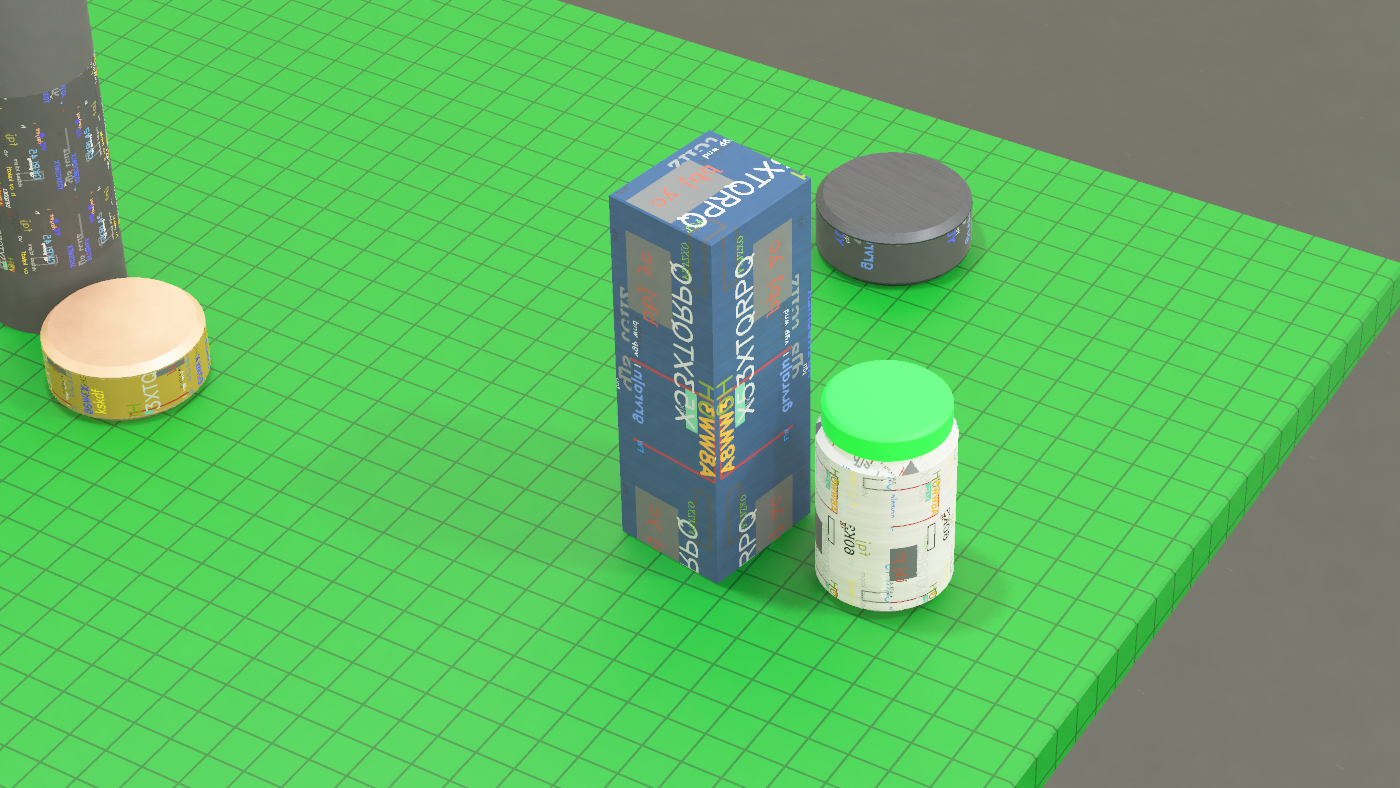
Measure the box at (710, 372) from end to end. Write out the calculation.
Physical span ≈ 22.0 cm
Edge pixels: (710, 130), (710, 579)
Span in the image = 579 − 130 = 449 px
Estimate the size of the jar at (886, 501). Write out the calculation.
Physical span ≈ 12.0 cm
Edge pixels: (886, 360), (886, 611)
Span in the image = 611 − 360 = 251 px
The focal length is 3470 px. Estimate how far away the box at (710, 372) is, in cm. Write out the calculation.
Depth = focal length × physical span / span in the image = 3470 × 22.0 / 449 = 170.0 cm
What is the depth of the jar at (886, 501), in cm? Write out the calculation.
Depth = focal length × physical span / span in the image = 3470 × 12.0 / 251 = 165.9 cm
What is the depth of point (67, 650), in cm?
165.0
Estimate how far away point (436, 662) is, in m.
1.639
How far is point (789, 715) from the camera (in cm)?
160.6
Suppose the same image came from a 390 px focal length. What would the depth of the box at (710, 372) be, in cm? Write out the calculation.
Depth = focal length × physical span / span in the image = 390 × 22.0 / 449 = 19.1 cm
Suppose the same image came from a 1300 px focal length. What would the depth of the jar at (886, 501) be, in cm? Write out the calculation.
Depth = focal length × physical span / span in the image = 1300 × 12.0 / 251 = 62.2 cm
